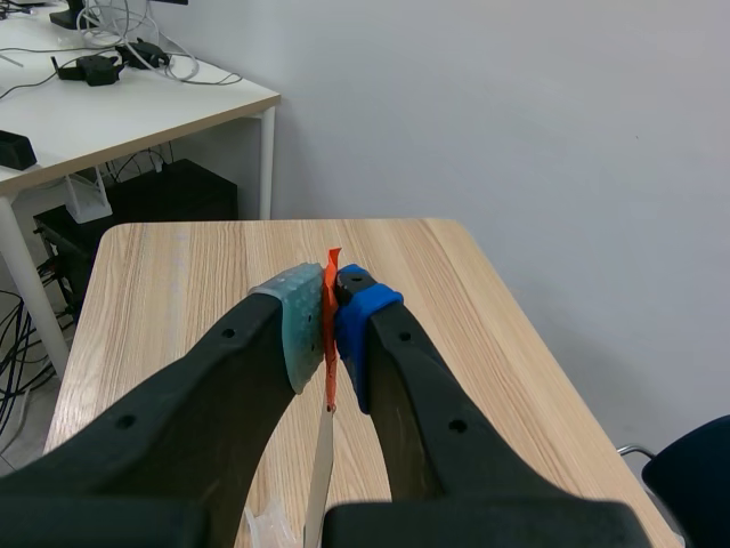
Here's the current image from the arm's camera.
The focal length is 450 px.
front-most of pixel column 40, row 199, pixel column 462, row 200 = pixel column 462, row 200
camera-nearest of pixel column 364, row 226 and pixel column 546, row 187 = pixel column 364, row 226
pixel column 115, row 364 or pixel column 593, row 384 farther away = pixel column 593, row 384
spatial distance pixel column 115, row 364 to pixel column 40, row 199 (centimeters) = 98.2
